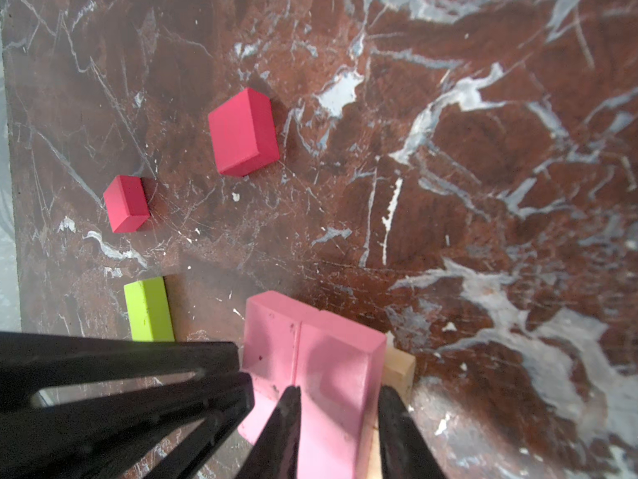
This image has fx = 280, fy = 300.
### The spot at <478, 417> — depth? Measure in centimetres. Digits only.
9.8

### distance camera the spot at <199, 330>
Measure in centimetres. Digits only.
19.3

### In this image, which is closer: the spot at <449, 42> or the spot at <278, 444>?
spot at <278, 444>

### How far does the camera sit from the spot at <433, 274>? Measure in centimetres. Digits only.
10.3

